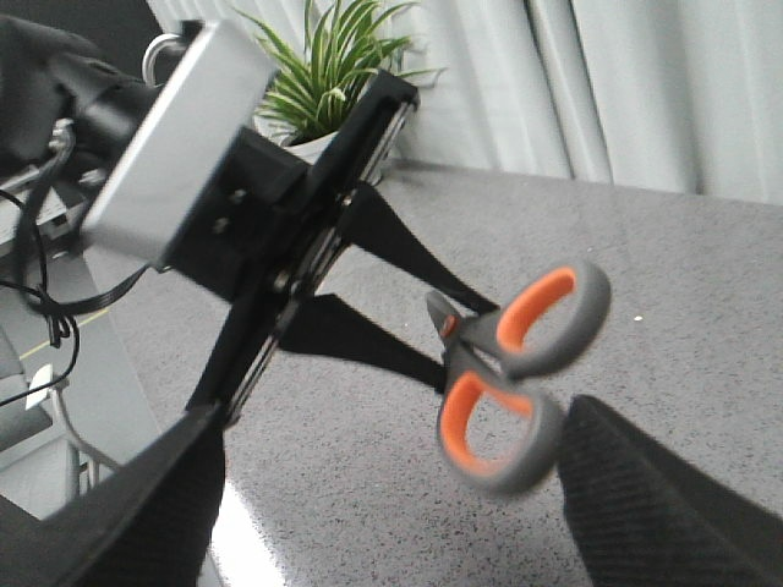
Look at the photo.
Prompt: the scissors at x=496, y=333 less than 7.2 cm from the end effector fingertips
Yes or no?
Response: No.

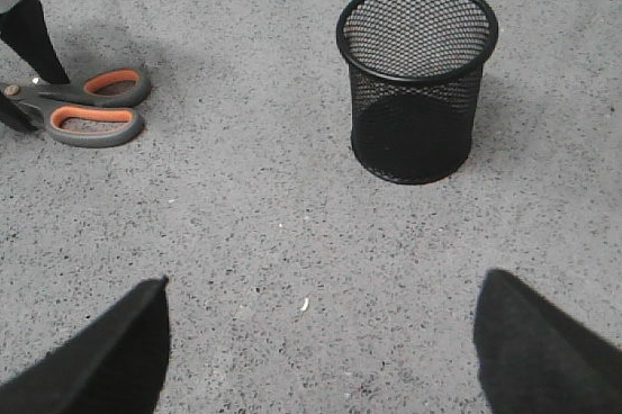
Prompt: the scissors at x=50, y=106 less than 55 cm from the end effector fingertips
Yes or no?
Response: Yes.

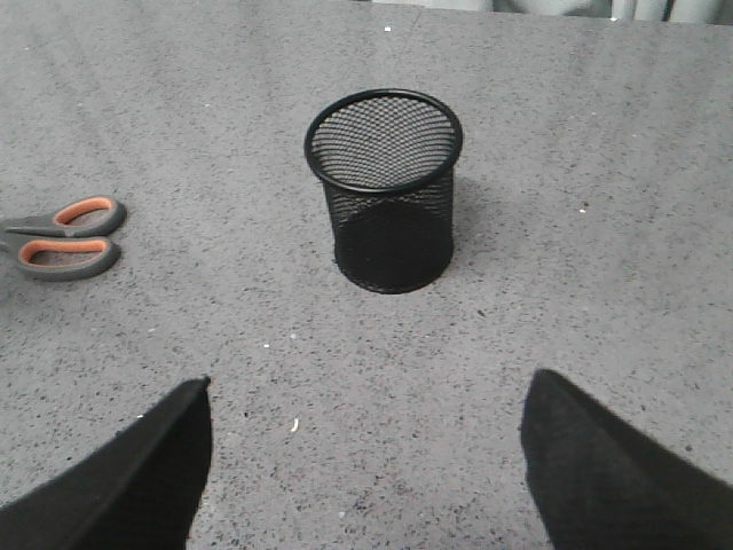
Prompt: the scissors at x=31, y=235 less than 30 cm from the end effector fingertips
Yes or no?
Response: No.

